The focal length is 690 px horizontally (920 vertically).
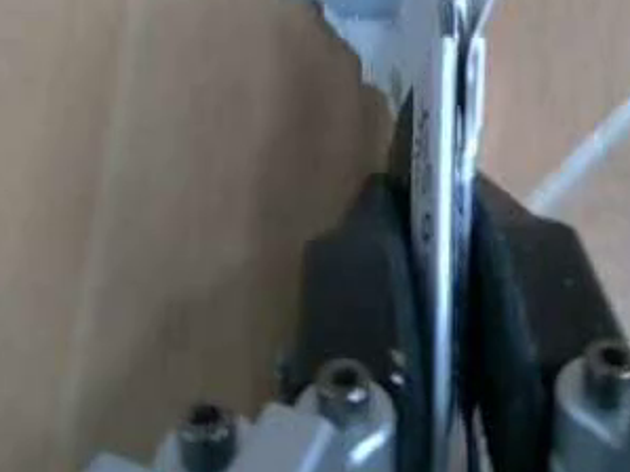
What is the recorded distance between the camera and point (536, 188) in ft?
0.49

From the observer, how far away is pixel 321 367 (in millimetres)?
94

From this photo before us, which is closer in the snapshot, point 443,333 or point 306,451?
point 306,451

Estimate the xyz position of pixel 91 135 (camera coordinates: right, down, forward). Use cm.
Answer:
(-4.7, -1.6, 14.6)

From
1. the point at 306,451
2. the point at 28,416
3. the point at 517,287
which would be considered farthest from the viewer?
the point at 28,416

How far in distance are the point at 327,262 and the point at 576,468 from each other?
0.04 metres

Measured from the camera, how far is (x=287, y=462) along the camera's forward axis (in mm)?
78

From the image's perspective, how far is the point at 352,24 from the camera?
153 mm

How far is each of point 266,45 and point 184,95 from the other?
1.9 centimetres

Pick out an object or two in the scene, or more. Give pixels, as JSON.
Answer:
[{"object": "thin flat white scrap", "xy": [428, 17]}]

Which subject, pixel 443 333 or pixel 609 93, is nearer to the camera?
pixel 443 333

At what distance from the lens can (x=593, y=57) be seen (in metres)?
0.15

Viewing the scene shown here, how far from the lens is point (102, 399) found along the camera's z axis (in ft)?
0.47

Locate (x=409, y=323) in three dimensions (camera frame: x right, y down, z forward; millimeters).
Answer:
(15, 10, 104)

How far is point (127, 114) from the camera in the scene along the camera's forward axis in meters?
0.15

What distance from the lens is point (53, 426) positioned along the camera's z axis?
144 millimetres
